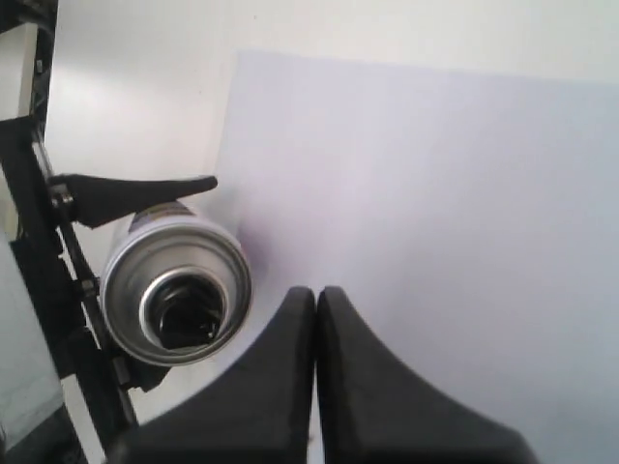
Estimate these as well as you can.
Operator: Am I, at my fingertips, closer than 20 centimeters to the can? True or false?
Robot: true
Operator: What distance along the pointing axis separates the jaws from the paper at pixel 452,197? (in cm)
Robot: 7.8 centimeters ahead.
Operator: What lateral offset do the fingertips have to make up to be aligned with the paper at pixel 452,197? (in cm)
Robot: Just about 5.6 centimeters right.
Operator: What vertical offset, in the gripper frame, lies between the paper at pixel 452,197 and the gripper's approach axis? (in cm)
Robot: Approximately 1.2 centimeters up.
